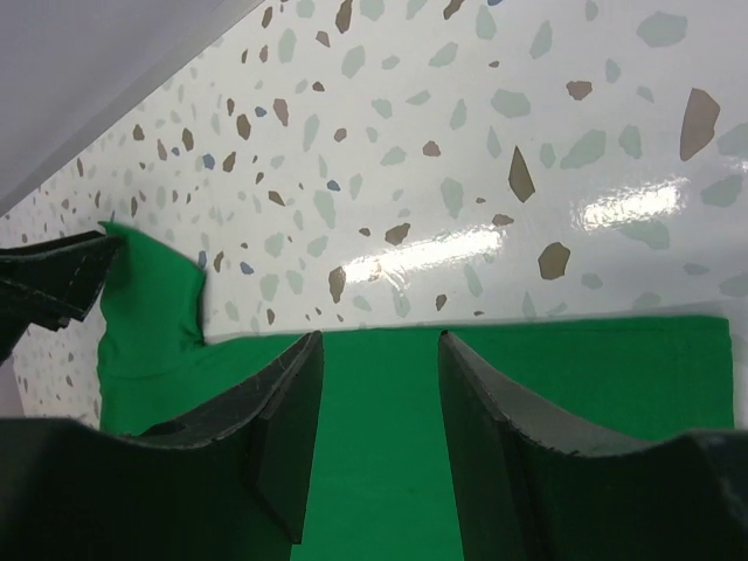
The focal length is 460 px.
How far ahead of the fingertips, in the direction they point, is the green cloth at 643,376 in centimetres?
2.0 cm.
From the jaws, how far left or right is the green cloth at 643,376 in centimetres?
Right by 12.0 cm.
